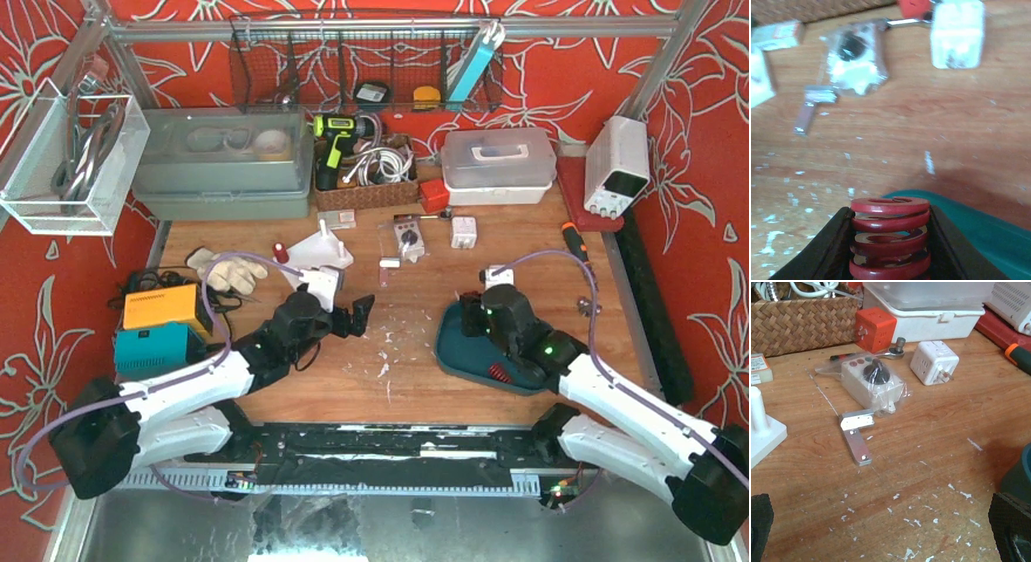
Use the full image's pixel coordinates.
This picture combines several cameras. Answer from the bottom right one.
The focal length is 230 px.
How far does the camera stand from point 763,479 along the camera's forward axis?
0.749 ft

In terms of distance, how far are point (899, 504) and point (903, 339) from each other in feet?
1.00

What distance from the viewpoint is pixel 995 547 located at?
247 millimetres

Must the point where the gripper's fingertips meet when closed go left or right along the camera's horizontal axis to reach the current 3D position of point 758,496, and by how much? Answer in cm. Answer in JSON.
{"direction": "left", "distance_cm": 4.7}

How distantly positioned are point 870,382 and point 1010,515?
0.849ft

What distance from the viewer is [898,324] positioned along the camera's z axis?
1.450 feet

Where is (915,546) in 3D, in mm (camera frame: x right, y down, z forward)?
(24, 124, 225)

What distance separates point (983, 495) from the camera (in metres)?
0.29

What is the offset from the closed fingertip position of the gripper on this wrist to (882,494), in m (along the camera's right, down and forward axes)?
(-0.005, 0.046, 0.158)

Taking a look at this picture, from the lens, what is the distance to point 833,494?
23.8 centimetres

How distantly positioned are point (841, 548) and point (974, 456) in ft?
0.71

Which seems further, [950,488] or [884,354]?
[884,354]

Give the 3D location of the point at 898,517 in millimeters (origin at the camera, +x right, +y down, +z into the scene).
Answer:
(8, 102, 240)

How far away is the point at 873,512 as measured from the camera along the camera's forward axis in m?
0.24

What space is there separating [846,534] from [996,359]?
0.52m

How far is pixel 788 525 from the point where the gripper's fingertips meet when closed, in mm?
158

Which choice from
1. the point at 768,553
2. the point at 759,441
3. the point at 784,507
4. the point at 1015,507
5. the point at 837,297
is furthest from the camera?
the point at 837,297

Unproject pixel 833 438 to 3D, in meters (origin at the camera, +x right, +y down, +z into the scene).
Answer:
(-0.074, 0.021, 0.286)

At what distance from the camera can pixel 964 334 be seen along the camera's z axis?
0.57m

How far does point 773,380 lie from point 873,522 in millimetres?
245

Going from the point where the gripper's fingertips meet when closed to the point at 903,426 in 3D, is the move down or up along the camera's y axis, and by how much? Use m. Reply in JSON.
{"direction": "up", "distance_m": 0.028}

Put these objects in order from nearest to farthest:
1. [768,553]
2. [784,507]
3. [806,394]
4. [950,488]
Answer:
[768,553] → [784,507] → [950,488] → [806,394]

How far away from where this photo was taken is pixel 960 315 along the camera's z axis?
0.51 metres

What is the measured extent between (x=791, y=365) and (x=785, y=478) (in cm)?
20.2

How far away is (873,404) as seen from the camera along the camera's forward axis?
31.3 cm

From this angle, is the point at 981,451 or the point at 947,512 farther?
the point at 981,451

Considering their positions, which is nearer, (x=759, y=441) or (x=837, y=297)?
(x=759, y=441)
